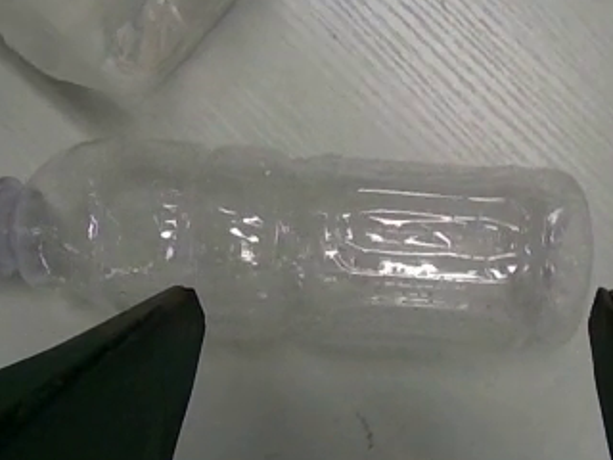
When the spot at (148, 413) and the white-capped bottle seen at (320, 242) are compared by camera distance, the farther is the white-capped bottle seen at (320, 242).
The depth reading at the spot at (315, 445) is 29 cm.
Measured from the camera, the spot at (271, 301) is 29 cm away.
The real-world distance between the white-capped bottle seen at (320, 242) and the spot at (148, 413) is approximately 16 cm.
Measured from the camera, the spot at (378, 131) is 28 cm away.
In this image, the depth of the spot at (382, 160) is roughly 28 cm.
